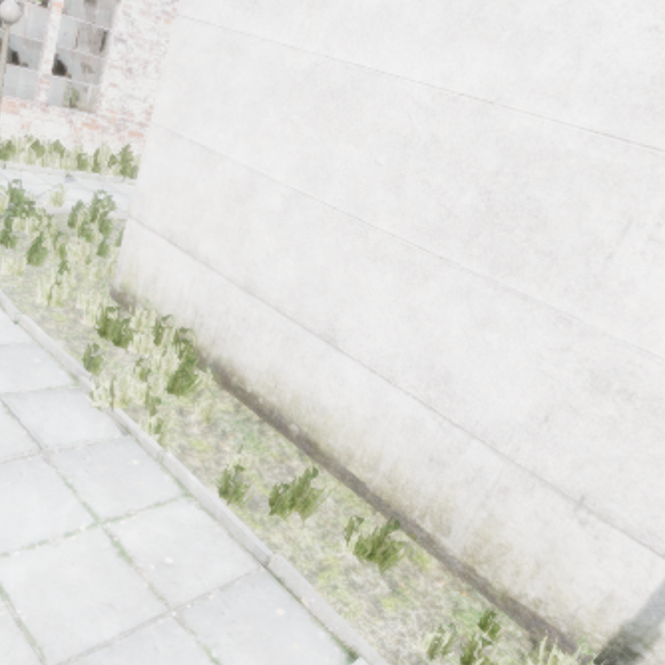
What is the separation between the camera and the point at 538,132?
5659mm

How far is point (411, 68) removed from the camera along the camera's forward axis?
626 cm

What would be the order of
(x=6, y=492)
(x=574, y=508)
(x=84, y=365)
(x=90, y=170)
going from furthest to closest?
(x=90, y=170)
(x=84, y=365)
(x=574, y=508)
(x=6, y=492)

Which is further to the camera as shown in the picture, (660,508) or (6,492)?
(660,508)

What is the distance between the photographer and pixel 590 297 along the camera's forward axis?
5510 millimetres

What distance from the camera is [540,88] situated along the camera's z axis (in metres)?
5.63

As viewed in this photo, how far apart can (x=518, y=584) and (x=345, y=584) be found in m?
1.58

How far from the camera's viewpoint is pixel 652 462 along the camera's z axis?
5.33 meters

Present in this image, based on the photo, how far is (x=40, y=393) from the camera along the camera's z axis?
619 centimetres

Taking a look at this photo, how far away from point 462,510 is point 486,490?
0.32m

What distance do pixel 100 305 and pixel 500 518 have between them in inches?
215

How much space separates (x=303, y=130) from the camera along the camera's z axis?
7.00 metres

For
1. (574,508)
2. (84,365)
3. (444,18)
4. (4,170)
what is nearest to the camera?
(574,508)

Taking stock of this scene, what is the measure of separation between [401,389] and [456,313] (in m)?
0.94

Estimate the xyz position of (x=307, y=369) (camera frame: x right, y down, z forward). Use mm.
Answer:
(-325, 418, 7155)

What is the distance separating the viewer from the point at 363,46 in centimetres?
653

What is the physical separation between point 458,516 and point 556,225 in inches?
108

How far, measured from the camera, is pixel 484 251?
5964mm

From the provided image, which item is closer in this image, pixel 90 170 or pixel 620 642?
pixel 620 642

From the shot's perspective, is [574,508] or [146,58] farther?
[146,58]

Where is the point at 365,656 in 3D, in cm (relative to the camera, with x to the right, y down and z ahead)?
(21, 238, 471)

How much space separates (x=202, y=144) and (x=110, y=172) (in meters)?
10.3

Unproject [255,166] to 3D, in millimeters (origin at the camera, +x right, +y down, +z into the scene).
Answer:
(-936, -1917, 7414)
